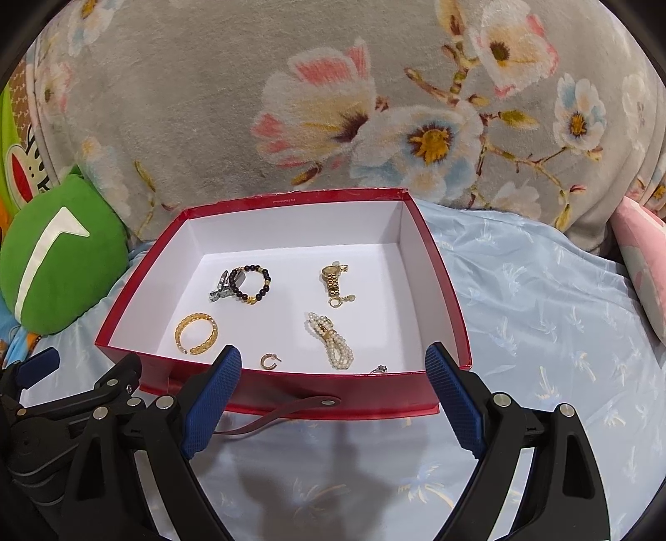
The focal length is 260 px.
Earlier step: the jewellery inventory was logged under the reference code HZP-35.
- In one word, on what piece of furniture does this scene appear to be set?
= Bed
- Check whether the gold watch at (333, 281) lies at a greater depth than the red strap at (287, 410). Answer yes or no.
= Yes.
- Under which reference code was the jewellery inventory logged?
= Reference code HZP-35
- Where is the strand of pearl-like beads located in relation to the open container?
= The strand of pearl-like beads is inside the open container.
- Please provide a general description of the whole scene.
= An open red-rimmed box with a white interior rests on light blue patterned fabric and holds several pieces of jewellery. A grey floral blanket fills the background, and a green cushion lies to the left. Black gripper fingers with blue pads extend into the view from below.
